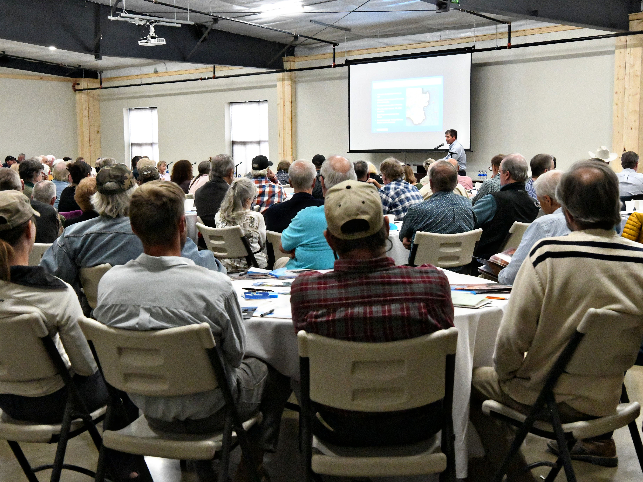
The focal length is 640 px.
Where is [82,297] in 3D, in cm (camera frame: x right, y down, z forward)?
(-121, 29, 325)

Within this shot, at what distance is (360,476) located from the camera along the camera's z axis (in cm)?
183

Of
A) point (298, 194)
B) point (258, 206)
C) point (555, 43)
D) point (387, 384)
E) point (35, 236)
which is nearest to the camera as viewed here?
point (387, 384)

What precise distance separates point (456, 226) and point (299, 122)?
34.6 ft

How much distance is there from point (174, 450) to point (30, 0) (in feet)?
30.7

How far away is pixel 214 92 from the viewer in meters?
15.7

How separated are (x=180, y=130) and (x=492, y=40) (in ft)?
28.2

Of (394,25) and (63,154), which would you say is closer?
(394,25)

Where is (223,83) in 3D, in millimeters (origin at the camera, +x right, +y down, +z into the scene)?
(-2368, -3822, 15477)

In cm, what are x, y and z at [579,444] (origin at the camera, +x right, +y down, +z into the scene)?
(110, 87, 273)

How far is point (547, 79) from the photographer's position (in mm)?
10671

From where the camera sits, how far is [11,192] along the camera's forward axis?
2186 mm

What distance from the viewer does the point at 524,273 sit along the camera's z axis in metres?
1.98

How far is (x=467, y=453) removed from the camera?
100 inches

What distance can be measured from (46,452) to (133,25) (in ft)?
31.7

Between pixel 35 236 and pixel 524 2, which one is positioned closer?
pixel 35 236

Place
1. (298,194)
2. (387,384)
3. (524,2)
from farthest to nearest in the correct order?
(524,2) → (298,194) → (387,384)

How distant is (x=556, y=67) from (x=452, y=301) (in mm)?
9801

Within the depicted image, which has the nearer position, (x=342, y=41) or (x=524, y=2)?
(x=524, y=2)

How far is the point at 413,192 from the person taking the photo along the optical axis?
5.58 m

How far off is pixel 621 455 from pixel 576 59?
8.97 metres

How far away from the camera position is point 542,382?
2.02 meters

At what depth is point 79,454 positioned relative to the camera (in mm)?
2813
